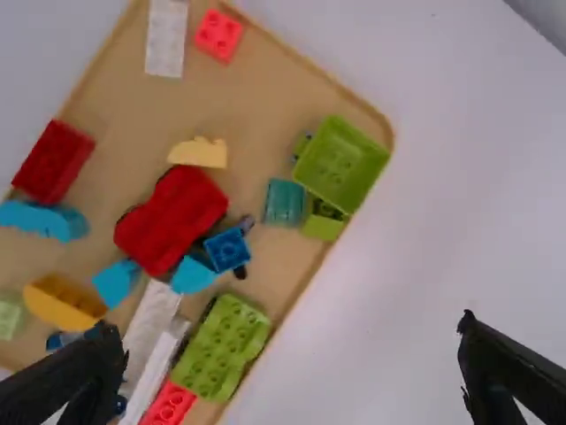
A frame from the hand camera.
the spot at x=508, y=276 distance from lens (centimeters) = 36.1
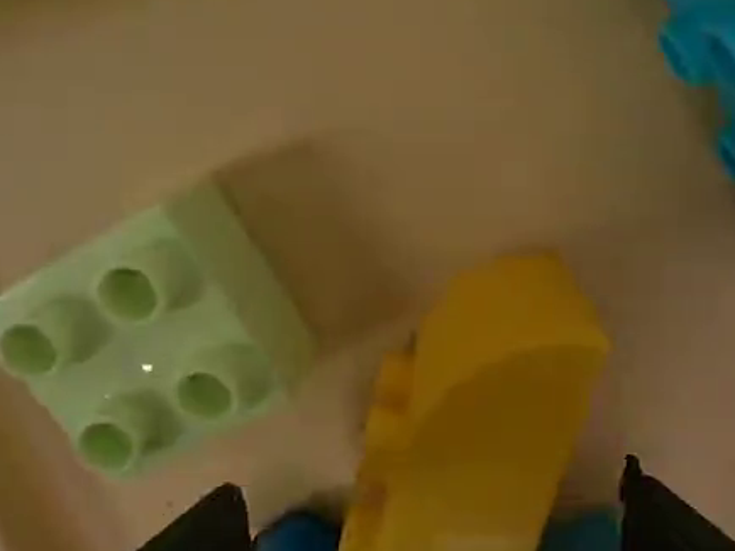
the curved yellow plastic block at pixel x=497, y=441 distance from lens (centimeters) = 8.0
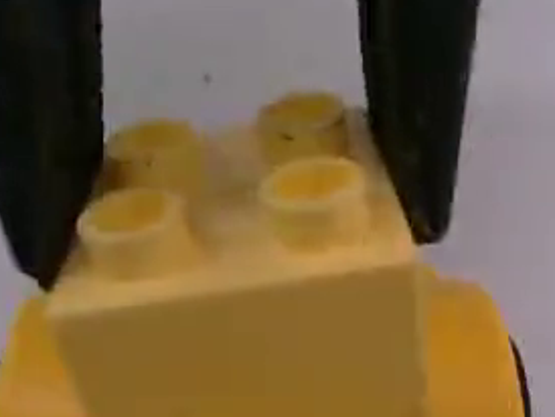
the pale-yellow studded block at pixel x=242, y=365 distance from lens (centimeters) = 6.9
